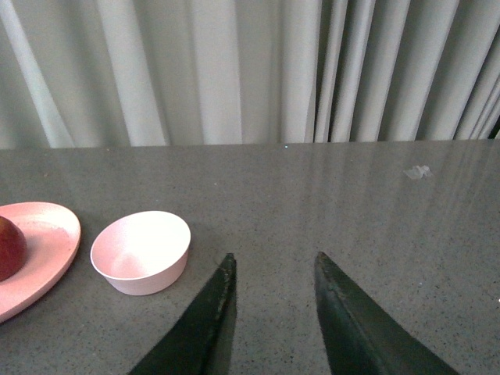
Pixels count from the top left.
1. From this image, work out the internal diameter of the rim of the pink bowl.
Approx. 11.3 centimeters.
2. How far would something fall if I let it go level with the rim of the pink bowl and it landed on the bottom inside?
Approx. 3.9 centimeters.
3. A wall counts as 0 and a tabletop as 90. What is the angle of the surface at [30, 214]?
Approx. 57 deg.
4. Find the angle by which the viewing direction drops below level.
Approx. 32 deg.
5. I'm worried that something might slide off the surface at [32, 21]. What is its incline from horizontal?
Approx. 87 deg.
